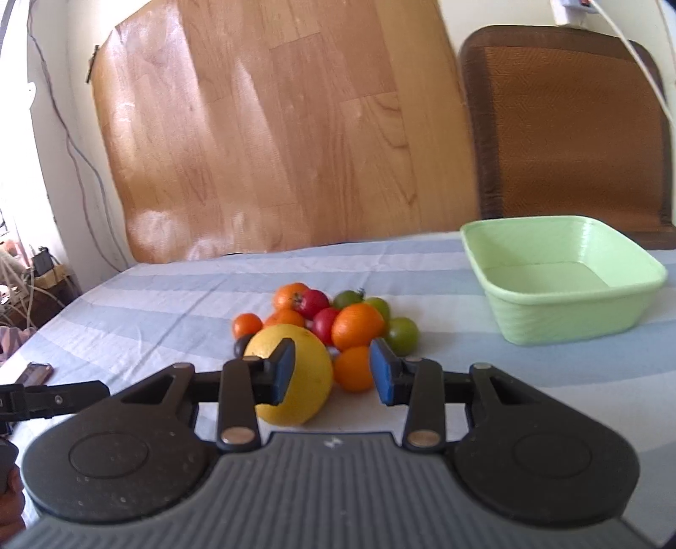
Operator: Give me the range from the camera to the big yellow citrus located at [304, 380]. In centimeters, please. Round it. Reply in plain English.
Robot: The big yellow citrus located at [304, 380] sits 15 centimeters from the camera.
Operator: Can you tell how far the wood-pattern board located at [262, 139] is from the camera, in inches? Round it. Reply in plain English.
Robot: The camera sees the wood-pattern board located at [262, 139] at a depth of 19 inches.
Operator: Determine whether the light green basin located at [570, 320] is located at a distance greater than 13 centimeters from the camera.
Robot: Yes
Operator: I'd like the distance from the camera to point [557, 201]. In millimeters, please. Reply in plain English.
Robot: The depth of point [557, 201] is 364 millimeters.
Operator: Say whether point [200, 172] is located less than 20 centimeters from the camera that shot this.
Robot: No
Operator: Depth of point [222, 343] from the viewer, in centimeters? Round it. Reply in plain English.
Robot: In this image, the depth of point [222, 343] is roughly 29 centimeters.
